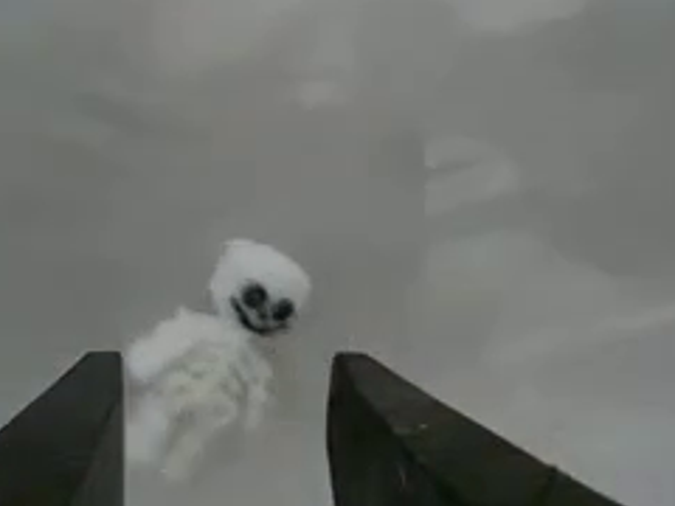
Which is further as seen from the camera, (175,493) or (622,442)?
(622,442)

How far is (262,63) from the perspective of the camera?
4.89 inches

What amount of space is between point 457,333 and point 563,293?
0.058 ft

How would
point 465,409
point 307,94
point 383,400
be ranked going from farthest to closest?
point 465,409 > point 307,94 > point 383,400

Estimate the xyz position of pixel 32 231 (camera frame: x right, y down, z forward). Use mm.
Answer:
(-41, -3, 120)

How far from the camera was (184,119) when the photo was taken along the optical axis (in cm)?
12.3

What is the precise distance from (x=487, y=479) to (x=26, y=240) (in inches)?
2.79

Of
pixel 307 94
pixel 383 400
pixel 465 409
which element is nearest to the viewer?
pixel 383 400

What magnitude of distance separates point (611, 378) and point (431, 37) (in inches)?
2.43

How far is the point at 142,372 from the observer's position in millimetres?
130

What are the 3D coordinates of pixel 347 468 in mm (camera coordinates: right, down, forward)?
(1, 23, 100)

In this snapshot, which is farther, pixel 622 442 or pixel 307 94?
pixel 622 442

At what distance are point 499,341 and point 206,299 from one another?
0.151 ft

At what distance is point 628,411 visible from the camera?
0.512 feet

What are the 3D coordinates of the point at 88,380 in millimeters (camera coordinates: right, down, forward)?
(-26, 14, 94)

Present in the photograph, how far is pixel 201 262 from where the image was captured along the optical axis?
128 millimetres

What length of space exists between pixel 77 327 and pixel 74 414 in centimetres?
4.3

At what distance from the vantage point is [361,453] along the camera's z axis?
96 mm

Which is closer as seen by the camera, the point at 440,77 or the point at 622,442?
the point at 440,77

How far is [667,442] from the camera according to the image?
0.525 feet

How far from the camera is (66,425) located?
81 mm

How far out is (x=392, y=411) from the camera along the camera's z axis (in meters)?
0.092

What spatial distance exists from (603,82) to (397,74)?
0.031 metres
